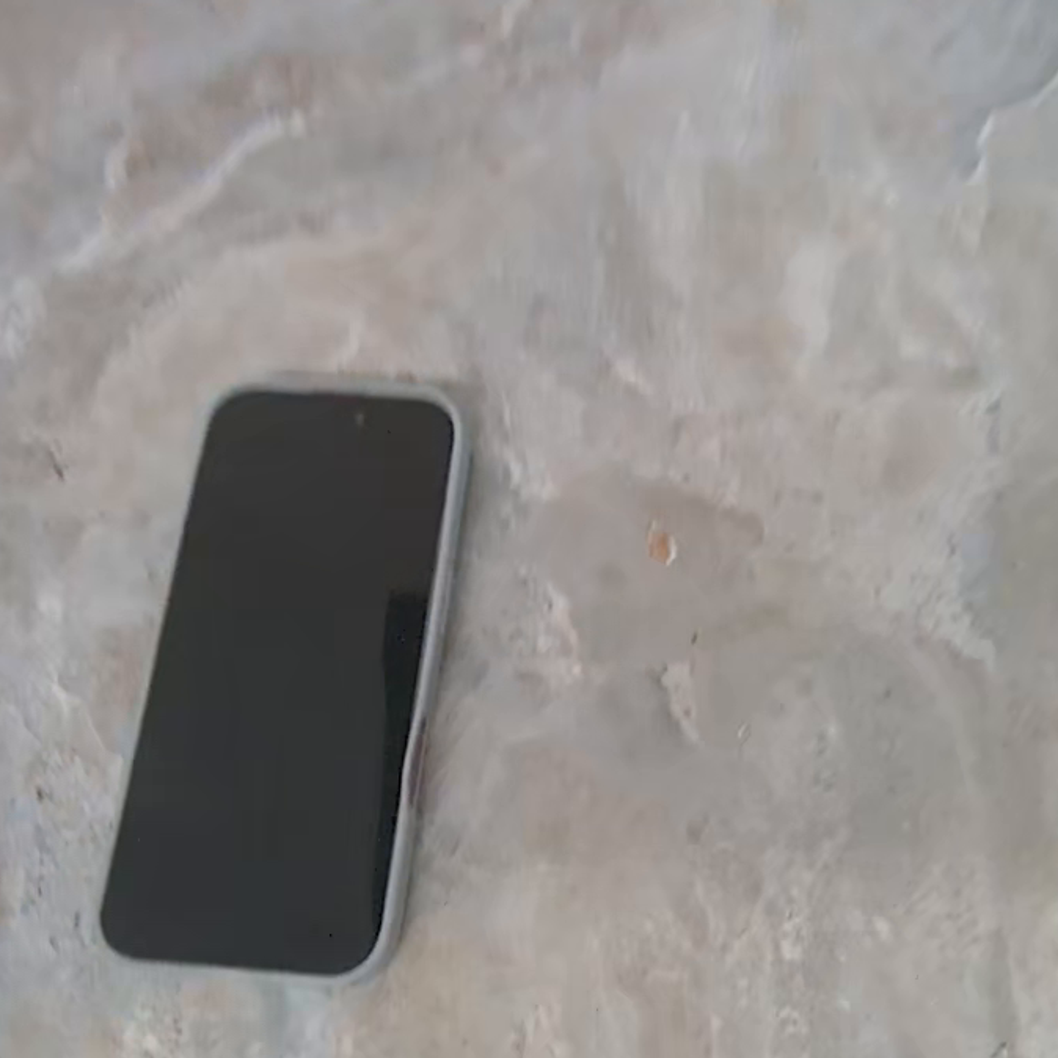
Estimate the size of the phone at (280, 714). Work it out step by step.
True span ≈ 14.8 cm
Edges: (244, 967), (329, 383)
Span in the image = √((329 - 244)² + (967 - 383)²) = 590 px
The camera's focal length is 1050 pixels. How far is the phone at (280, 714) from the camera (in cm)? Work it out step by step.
Distance = focal length × true span / span in the image = 1050 × 14.8 / 590 = 26.3 cm
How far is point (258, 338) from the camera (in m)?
0.315
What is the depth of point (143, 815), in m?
0.266
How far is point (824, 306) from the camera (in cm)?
31.3
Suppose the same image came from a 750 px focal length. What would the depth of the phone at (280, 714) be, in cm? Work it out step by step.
Distance = focal length × true span / span in the image = 750 × 14.8 / 590 = 18.8 cm
